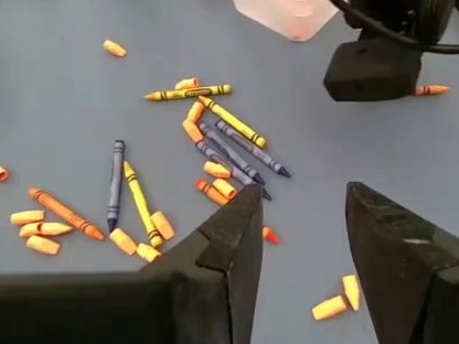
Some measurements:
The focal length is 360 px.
### If the orange crayon at (39, 194) were nudged toward the picture's centre line, which way would it travel, right or left?
Options: left | right
right

### To avoid crossing, the arm entering from the image's right edge should take which object, the blue crayon at (222, 125) or the orange crayon at (39, 194)?
Options: the orange crayon | the blue crayon
the blue crayon

